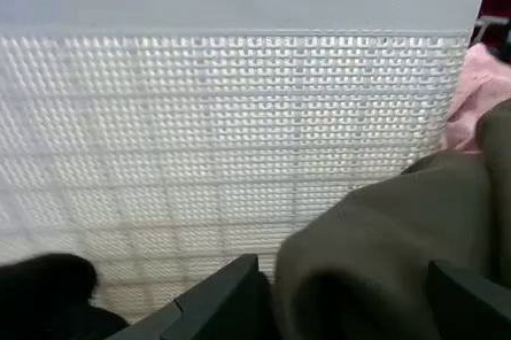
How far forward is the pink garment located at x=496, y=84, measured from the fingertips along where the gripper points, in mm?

Approximately 310 mm.

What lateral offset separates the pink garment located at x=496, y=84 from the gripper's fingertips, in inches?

Right: 7.2 in.

